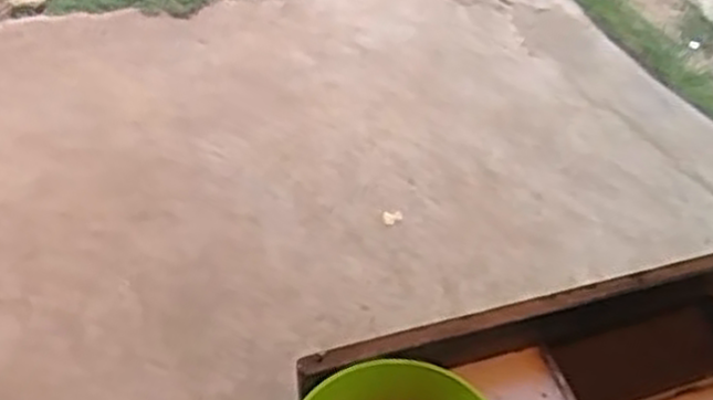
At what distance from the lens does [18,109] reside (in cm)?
206.1

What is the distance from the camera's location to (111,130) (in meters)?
2.014

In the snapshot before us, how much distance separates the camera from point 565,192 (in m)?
2.005

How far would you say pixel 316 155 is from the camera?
6.522ft

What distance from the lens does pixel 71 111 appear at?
2.049 m

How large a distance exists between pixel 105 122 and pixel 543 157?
1003 millimetres

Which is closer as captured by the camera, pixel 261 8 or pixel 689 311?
pixel 689 311

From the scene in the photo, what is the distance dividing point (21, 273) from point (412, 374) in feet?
4.253

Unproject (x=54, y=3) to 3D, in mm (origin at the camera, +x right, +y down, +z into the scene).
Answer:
(-821, -534, 2436)

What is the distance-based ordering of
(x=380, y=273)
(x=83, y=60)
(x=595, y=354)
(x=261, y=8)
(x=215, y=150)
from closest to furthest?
(x=595, y=354) → (x=380, y=273) → (x=215, y=150) → (x=83, y=60) → (x=261, y=8)

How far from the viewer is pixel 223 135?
77.81 inches

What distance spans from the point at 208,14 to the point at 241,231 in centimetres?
78.0

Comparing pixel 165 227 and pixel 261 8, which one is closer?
pixel 165 227

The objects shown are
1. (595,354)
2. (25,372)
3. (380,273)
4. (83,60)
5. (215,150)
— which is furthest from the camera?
(83,60)

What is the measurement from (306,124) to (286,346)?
1.964ft

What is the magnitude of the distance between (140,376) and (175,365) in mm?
65

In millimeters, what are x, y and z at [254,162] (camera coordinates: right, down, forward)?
(-218, -80, 1907)

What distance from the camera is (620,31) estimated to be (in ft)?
8.503

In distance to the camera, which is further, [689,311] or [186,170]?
[186,170]

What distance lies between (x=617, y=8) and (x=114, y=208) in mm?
1717

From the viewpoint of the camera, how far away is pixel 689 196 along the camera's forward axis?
2.045 meters

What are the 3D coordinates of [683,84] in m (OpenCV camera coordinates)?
(0.916, -0.323, 2.447)

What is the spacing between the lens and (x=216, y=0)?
7.687 ft
